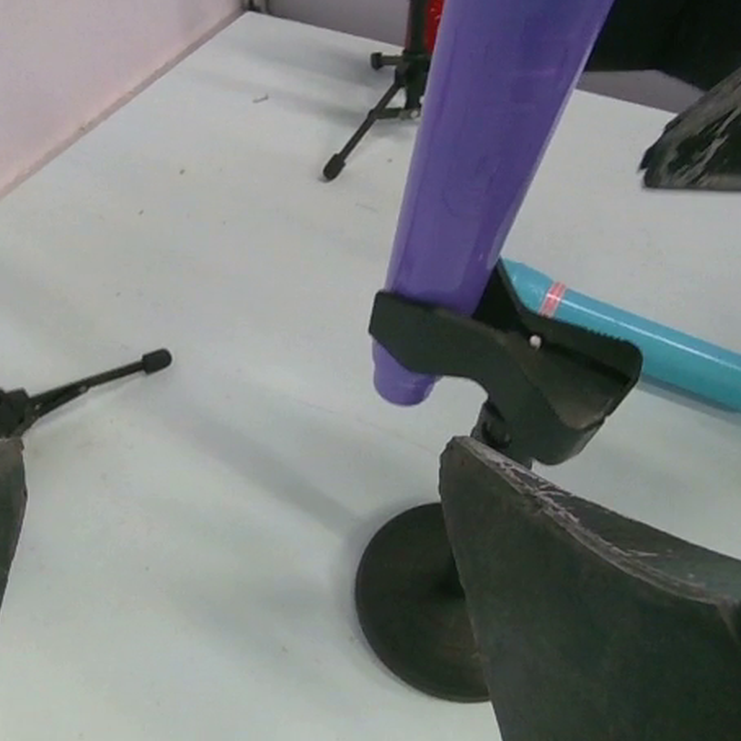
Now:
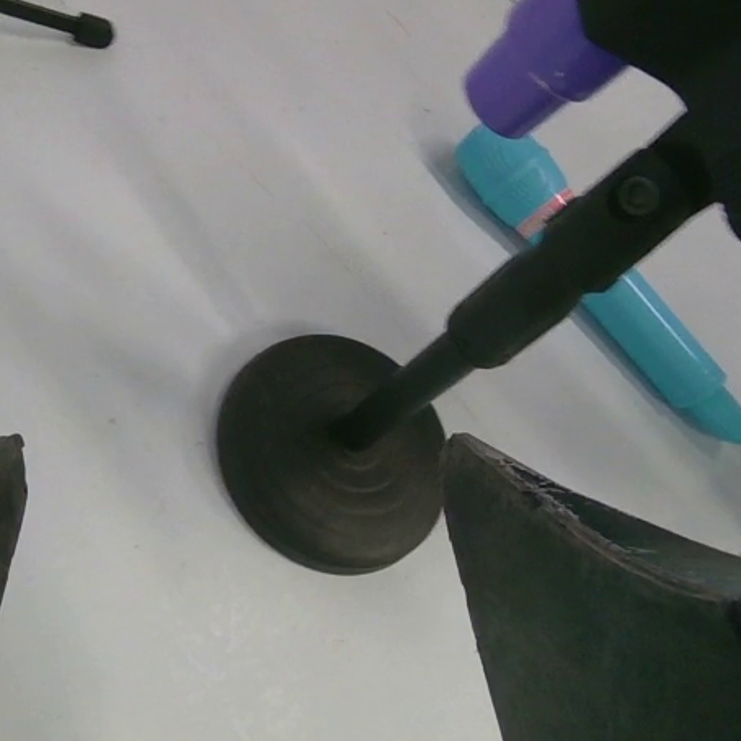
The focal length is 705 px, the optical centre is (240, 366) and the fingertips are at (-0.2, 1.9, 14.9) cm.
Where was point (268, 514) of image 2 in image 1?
[420, 676]
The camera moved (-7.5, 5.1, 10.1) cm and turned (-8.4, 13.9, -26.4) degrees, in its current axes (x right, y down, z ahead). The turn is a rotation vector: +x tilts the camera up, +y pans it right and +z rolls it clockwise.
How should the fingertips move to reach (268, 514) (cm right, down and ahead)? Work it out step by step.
Same point in image 1: (420, 676)
Lens distortion: small
Without the rotation = (420, 676) rotated by (8.4, -13.9, 26.4) degrees = (123, 566)
Shift in x = 123 - 268 = -145 px
Pixels from centre = 123 - 240 = -117 px
Depth = (focal length × move right - pixels from centre × move ahead) / shift = (705 × (-7.5) - (-117) × 10.1) / (-145) = (-5287.5 - (-1181.7)) / (-145) = -4105.8 / (-145) = 28.3 cm
Right of the camera = (x - centre x) × depth / focal length = (268 - 240) × 28.3 / 705 = 1.1 cm
Down from the camera = (y - centre y) × depth / focal length = (514 - 366) × 28.3 / 705 = 5.9 cm
Offset = (right, down, depth) - fingertips = (1.1, 5.9, 28.3) - (-0.2, 1.9, 14.9) = (1.3, 4.0, 13.4) cm
Is that point where the fingertips would close? no
